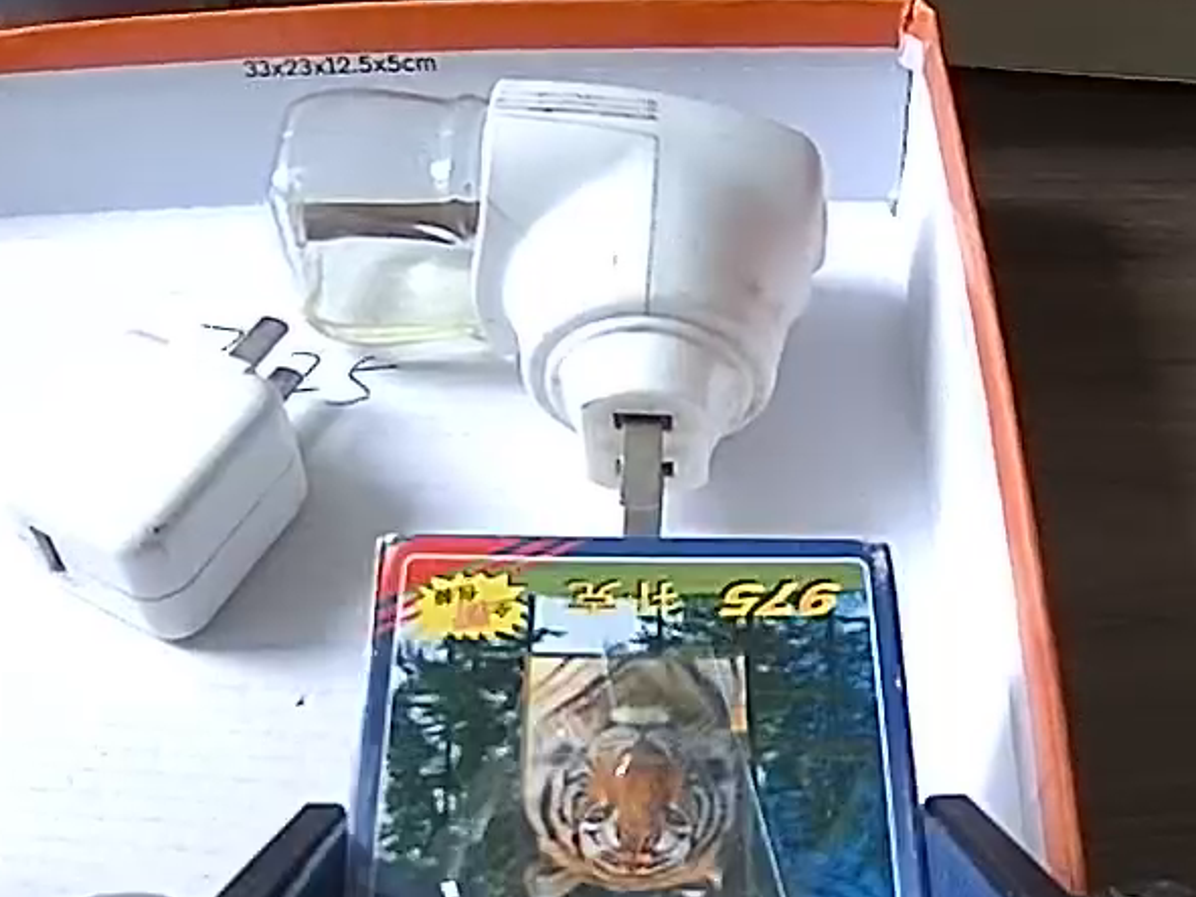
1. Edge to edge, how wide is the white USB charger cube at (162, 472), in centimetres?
Close to 4.9 centimetres.
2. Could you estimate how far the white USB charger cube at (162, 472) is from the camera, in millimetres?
Its depth is about 228 millimetres.
